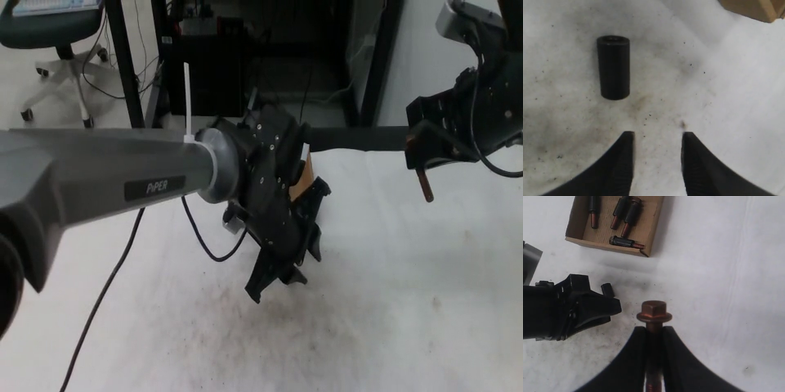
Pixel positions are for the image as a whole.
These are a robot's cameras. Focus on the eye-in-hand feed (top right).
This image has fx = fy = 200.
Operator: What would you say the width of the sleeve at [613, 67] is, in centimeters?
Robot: 1.7 cm.
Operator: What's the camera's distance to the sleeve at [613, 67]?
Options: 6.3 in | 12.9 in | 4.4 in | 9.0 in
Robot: 4.4 in
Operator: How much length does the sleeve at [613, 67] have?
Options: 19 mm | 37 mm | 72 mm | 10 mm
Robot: 37 mm
